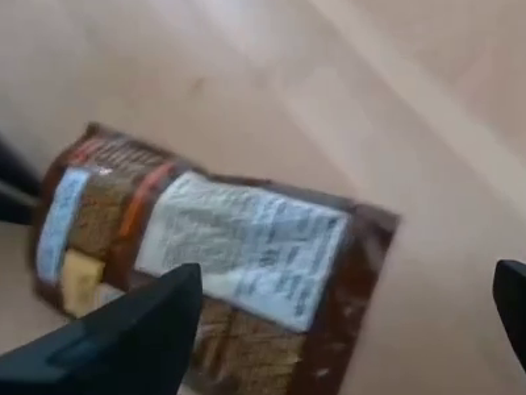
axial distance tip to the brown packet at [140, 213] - 4 cm
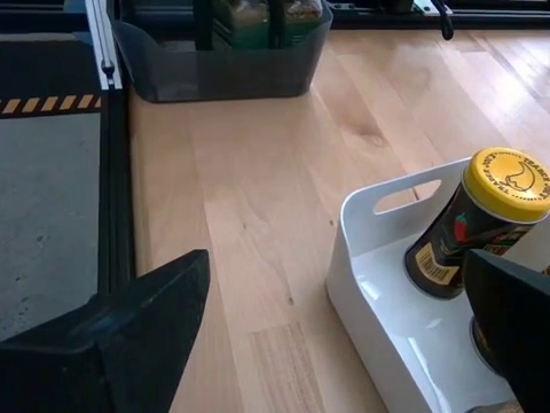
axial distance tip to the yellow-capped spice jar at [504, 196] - 8 cm
